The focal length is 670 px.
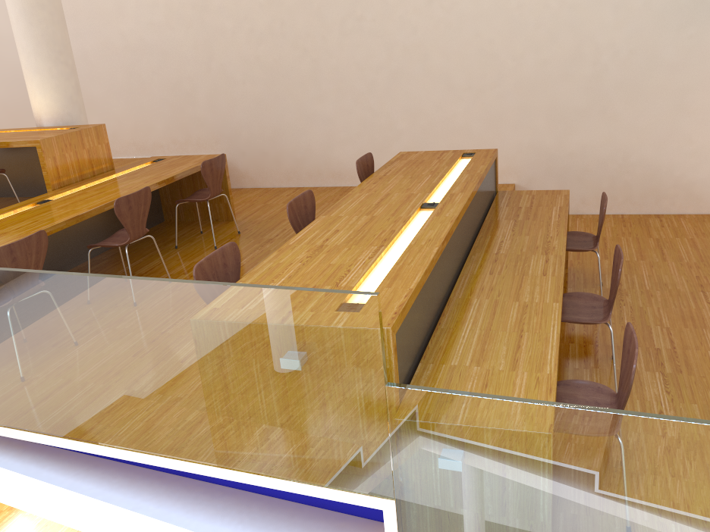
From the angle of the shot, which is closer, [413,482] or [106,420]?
[413,482]

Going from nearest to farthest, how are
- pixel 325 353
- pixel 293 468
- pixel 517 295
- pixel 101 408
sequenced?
1. pixel 325 353
2. pixel 293 468
3. pixel 101 408
4. pixel 517 295

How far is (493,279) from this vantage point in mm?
3412

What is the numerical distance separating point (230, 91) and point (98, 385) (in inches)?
196

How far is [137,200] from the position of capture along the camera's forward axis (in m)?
4.31

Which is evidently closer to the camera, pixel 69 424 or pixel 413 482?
pixel 413 482

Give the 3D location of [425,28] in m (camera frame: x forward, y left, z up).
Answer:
(6.28, -0.65, 2.22)

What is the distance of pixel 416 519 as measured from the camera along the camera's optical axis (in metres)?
2.32

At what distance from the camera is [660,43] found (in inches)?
226

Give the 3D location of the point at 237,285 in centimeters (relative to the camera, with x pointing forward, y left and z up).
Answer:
(227, 40, -7)

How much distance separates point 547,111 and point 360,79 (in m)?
1.82

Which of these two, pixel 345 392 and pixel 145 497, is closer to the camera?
pixel 345 392

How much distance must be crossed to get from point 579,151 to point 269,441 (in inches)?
189

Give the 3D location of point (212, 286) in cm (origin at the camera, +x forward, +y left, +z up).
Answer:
(231, 49, -7)

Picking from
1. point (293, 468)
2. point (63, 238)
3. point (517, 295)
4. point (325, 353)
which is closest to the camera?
point (325, 353)

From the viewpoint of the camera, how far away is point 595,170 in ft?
20.5

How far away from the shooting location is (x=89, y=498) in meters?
2.90

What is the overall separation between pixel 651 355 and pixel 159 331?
2.71 metres

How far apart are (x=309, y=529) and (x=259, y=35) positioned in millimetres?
5347

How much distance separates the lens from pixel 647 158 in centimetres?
609

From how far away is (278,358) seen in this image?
2.31 m

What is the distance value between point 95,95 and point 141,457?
233 inches

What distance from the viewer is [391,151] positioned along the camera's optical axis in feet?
22.3
